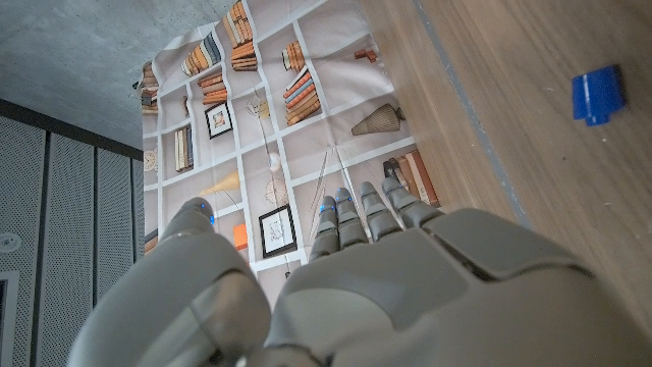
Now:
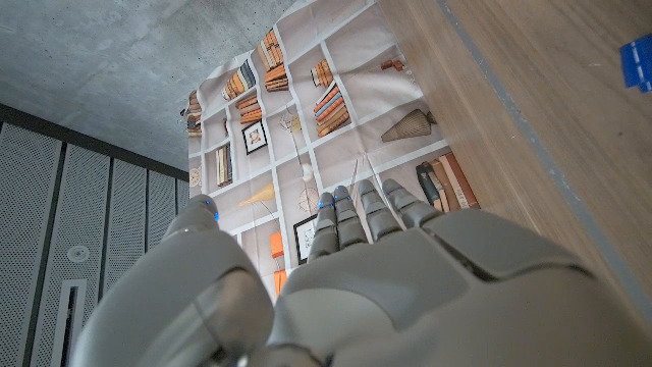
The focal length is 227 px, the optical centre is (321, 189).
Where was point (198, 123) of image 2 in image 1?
[154, 100]
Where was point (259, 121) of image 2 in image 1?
[224, 103]
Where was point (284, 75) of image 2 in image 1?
[253, 54]
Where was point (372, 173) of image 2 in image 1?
[340, 167]
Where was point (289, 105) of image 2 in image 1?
[258, 88]
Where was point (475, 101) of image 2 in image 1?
[440, 104]
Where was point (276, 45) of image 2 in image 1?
[244, 19]
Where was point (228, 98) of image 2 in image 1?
[189, 73]
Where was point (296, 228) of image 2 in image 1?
[262, 220]
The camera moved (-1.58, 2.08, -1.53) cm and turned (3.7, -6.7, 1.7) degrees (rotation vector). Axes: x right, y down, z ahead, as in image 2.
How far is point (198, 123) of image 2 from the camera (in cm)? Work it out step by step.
In image 1: (154, 100)
Lens distortion: small, but non-square pixels can throw off triangulation
Estimated depth ≈ 100.4 cm
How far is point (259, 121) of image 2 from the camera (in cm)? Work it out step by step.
In image 1: (224, 103)
Lens distortion: small, but non-square pixels can throw off triangulation
Estimated depth ≈ 83.8 cm
